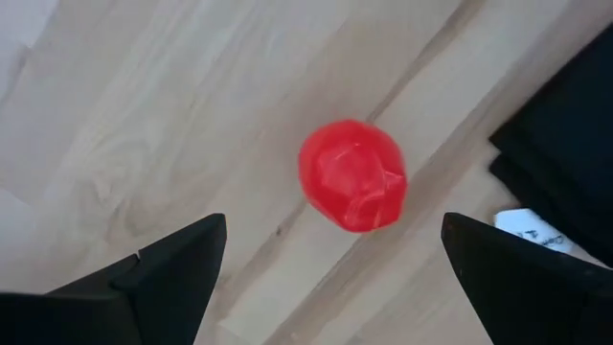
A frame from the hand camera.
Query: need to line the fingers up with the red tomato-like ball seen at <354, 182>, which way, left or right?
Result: Right.
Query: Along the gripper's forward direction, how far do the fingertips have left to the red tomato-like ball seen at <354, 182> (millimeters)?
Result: 44 millimeters.
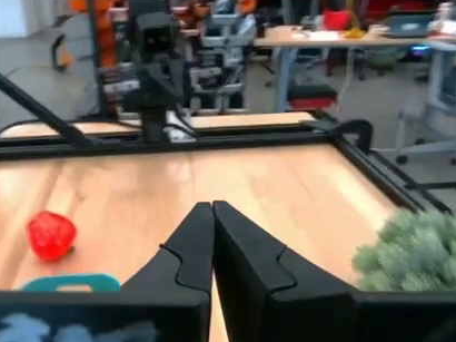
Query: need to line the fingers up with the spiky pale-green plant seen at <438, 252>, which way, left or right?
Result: Right.
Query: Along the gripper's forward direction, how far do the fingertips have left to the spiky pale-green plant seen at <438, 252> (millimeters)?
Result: 130 millimeters.
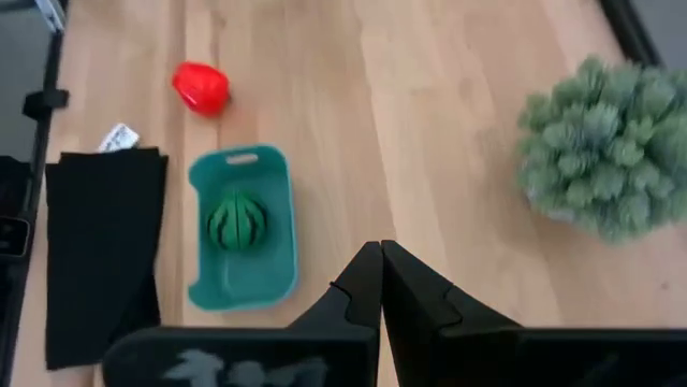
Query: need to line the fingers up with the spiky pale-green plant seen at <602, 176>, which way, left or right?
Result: Right.
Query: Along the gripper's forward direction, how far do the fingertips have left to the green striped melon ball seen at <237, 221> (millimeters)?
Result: 201 millimeters.
